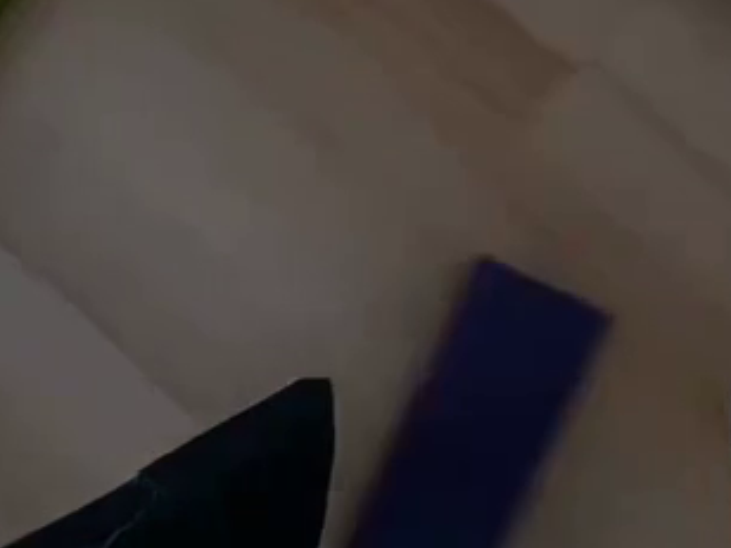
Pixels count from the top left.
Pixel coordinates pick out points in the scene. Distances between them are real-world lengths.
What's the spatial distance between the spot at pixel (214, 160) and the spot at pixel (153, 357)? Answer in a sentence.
distance from the spot at pixel (214, 160) to the spot at pixel (153, 357) is roughly 3.8 cm
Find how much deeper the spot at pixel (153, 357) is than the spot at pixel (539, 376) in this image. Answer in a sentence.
Along the viewing axis, the spot at pixel (153, 357) lies beyond the spot at pixel (539, 376) by 2.8 cm.
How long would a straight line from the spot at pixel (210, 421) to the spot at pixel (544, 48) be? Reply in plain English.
Straight-line distance, the spot at pixel (210, 421) to the spot at pixel (544, 48): 9.1 cm.
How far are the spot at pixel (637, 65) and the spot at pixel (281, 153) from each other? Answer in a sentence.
The distance from the spot at pixel (637, 65) to the spot at pixel (281, 153) is 6.6 cm.
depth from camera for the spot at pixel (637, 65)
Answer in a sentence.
Looking through the camera, the spot at pixel (637, 65) is about 13.2 cm away.
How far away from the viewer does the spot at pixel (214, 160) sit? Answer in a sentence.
The range from the camera to the spot at pixel (214, 160) is 14.7 cm.
